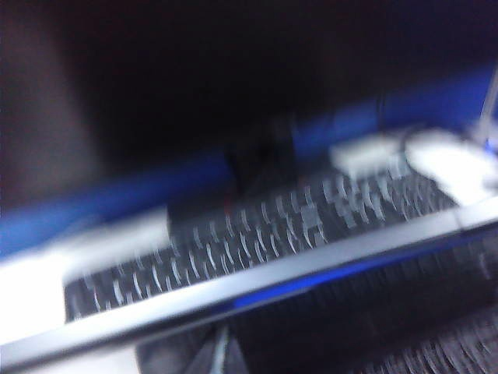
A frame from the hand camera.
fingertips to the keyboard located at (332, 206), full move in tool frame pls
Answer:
Right 9.7 centimetres / down 14.1 centimetres / forward 29.1 centimetres.
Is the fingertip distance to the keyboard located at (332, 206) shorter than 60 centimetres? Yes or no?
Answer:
Yes.
